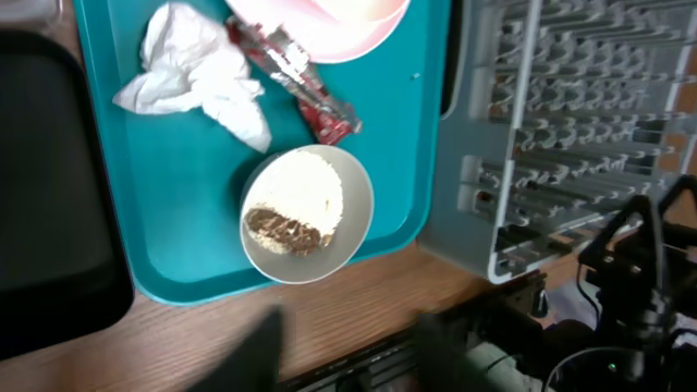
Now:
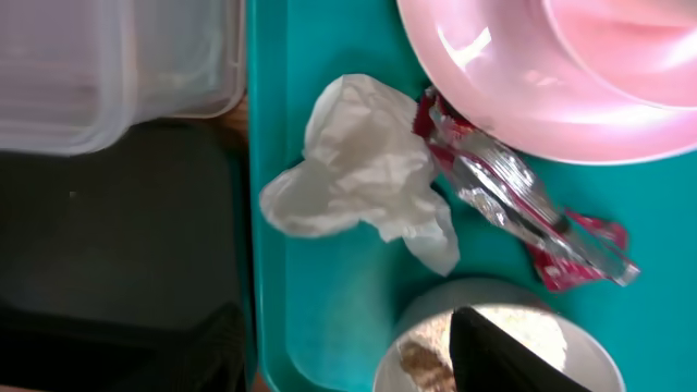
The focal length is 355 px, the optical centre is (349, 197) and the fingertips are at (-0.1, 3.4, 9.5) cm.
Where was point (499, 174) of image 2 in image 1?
[289, 60]
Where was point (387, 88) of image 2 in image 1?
[203, 15]
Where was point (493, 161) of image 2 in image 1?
[286, 51]
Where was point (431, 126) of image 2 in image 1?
[243, 35]
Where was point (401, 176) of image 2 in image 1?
[231, 69]
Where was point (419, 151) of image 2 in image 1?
[238, 52]
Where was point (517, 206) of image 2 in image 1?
[301, 80]
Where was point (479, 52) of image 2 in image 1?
out of view
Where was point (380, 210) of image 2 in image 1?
[218, 92]
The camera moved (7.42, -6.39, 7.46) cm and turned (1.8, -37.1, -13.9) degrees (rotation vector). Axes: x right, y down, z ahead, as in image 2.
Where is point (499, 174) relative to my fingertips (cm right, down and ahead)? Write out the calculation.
In image 1: (289, 60)
Lens distortion: small
Without the rotation = (289, 60) rotated by (-1.8, 37.1, 13.9) degrees = (572, 74)
Parallax in y = 74 - 174 = -100 px
Pixels from centre = 74 - 197 = -123 px
Depth = (focal length * move down - pixels from centre * move ahead) / parallax = (355 * (-6.39) - (-123) * 7.46) / (-100) = (-2268.45 - (-917.58)) / (-100) = -1350.87 / (-100) = 13.5 cm
Right of the camera = (x - centre x) * depth / focal length = (499 - 349) * 13.5 / 355 = 5.7 cm
Down from the camera = (y - centre y) * depth / focal length = (174 - 197) * 13.5 / 355 = -0.9 cm
From the fingertips = (right, down, depth) - fingertips = (5.7, -0.9, 13.5) - (-0.1, 3.4, 9.5) = (5.8, -4.3, 4.0) cm
Between the fingers? no
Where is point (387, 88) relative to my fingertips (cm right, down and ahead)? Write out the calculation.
In image 1: (203, 15)
Lens distortion: small
Without the rotation = (203, 15) rotated by (-1.8, 37.1, 13.9) degrees = (487, 30)
Parallax in x = 487 - 387 = 100 px
Pixels from centre = 487 - 349 = 138 px
Depth = (focal length * move right - pixels from centre * move ahead) / parallax = (355 * 7.42 - 138 * 7.46) / 100 = (2634.1 - 1029.48) / 100 = 1604.62 / 100 = 16.0 cm
Right of the camera = (x - centre x) * depth / focal length = (387 - 349) * 16.0 / 355 = 1.7 cm
Down from the camera = (y - centre y) * depth / focal length = (88 - 197) * 16.0 / 355 = -4.9 cm
From the fingertips = (right, down, depth) - fingertips = (1.7, -4.9, 16.0) - (-0.1, 3.4, 9.5) = (1.8, -8.3, 6.5) cm
Between the fingers? no
